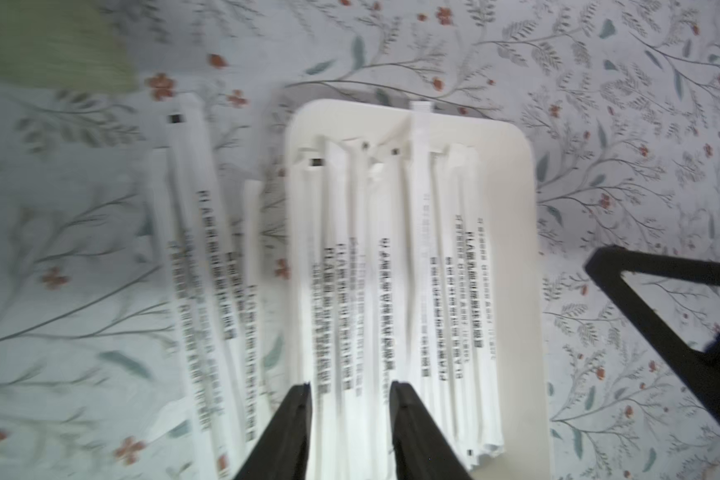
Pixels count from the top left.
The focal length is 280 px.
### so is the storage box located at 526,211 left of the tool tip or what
No.

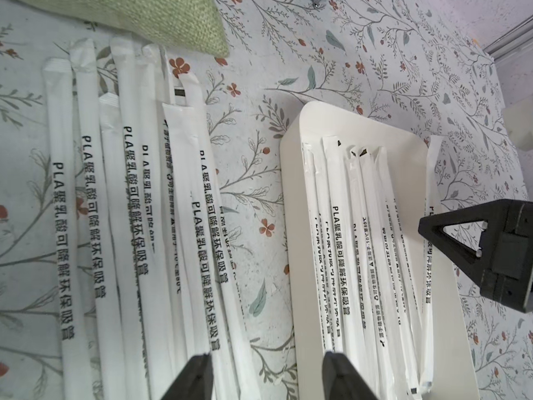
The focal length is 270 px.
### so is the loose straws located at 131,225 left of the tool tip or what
Yes.

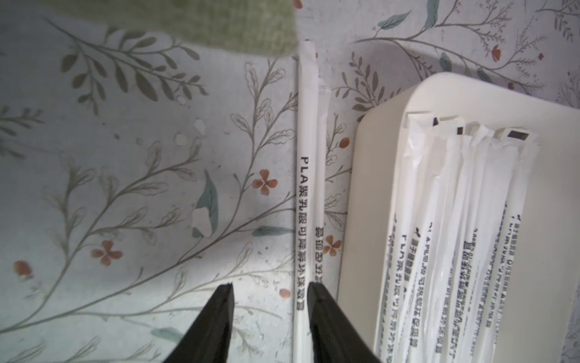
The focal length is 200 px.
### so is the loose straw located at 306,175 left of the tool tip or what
No.

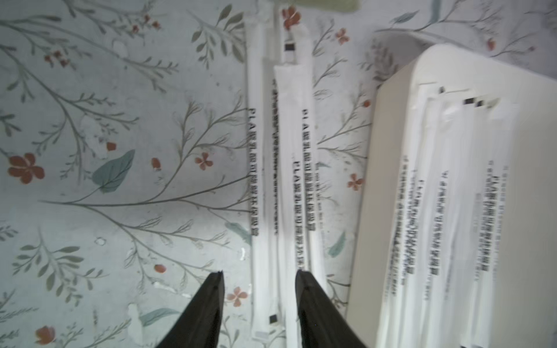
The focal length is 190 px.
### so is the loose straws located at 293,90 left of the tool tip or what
No.

